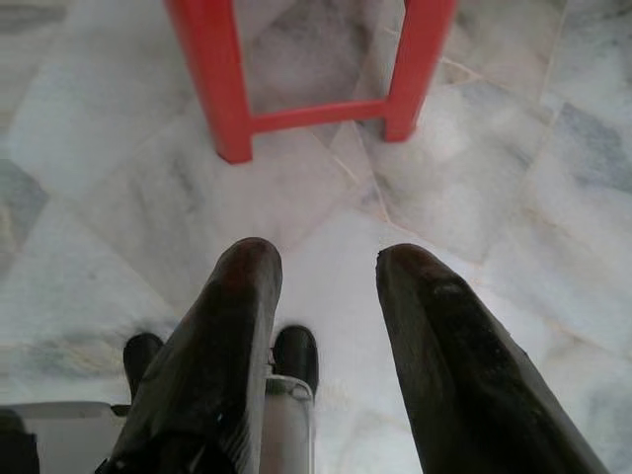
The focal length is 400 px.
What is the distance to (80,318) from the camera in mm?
655

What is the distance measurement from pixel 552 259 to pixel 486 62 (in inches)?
14.43

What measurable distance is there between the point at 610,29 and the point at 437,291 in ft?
3.039

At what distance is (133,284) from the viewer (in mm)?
661

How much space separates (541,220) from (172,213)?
0.630m

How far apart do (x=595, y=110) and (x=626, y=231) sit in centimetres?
22.1

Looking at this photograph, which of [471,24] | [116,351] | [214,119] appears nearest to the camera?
[214,119]

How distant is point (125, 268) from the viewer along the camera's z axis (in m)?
0.664

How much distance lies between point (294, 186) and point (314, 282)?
0.545 feet

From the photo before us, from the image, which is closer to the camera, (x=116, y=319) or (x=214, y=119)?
(x=214, y=119)

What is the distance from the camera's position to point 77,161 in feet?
2.247

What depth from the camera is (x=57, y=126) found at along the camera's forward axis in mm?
693

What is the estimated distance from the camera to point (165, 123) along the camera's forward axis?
2.271 feet

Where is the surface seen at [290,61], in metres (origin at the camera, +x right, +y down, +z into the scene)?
(-0.043, -0.303, 0.709)

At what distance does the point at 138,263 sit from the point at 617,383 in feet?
2.678

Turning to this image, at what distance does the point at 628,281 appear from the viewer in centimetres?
67.5

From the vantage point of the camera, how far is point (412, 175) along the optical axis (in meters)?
0.687

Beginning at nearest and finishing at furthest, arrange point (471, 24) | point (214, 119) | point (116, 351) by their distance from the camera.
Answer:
point (214, 119)
point (116, 351)
point (471, 24)

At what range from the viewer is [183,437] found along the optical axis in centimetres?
6.3

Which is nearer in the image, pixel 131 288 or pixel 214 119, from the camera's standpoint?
pixel 214 119

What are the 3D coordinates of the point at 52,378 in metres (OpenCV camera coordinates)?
(-0.424, 0.236, 0.645)

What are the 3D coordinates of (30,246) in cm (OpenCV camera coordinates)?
(-47.7, 2.3, 66.8)
